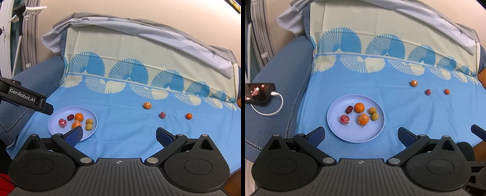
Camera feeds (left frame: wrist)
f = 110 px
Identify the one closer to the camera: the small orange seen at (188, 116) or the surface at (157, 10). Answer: small orange seen at (188, 116)
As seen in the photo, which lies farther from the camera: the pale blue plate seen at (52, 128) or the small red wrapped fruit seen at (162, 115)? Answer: small red wrapped fruit
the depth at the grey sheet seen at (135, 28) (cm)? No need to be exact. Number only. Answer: 62
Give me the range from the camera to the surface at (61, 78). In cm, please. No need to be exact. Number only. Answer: 68
